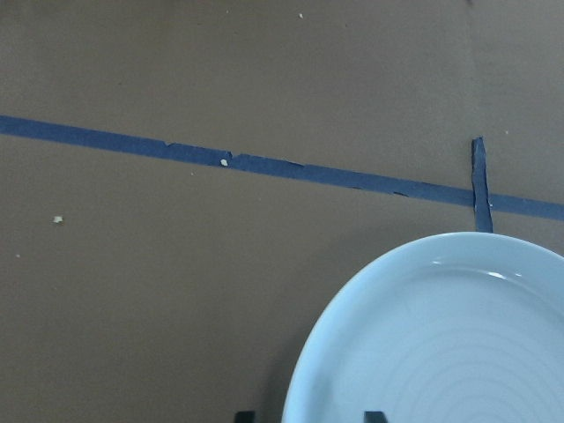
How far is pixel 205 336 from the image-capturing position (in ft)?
0.570

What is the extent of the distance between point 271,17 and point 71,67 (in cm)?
11.5

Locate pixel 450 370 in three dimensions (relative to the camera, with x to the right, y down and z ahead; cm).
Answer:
(7.4, 6.9, 18.1)

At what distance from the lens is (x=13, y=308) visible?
0.165 metres

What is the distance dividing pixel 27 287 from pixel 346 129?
0.554ft

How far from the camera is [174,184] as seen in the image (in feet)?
0.641

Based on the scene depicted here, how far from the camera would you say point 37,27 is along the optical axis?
0.701 feet

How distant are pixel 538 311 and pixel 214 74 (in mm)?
201

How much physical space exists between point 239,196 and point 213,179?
0.015 metres

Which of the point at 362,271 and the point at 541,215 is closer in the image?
the point at 362,271

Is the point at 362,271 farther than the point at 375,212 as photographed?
No

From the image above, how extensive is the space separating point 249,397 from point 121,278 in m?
0.074

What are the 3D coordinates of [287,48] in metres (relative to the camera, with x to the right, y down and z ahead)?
(0.003, -0.096, 0.237)

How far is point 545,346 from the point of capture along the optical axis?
7.48 inches

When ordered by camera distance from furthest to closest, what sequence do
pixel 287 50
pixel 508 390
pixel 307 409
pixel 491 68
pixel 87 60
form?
pixel 491 68 → pixel 287 50 → pixel 87 60 → pixel 508 390 → pixel 307 409

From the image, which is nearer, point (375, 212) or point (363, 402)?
point (363, 402)

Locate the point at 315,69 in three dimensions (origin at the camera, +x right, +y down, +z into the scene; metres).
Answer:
(0.019, -0.083, 0.235)

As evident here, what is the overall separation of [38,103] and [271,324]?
0.154 meters

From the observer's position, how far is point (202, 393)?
0.166 metres

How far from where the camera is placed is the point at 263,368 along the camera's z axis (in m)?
0.173

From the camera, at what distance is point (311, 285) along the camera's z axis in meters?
0.189

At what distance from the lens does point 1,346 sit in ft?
0.522

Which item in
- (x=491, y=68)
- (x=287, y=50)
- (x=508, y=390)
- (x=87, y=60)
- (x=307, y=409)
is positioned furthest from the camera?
(x=491, y=68)
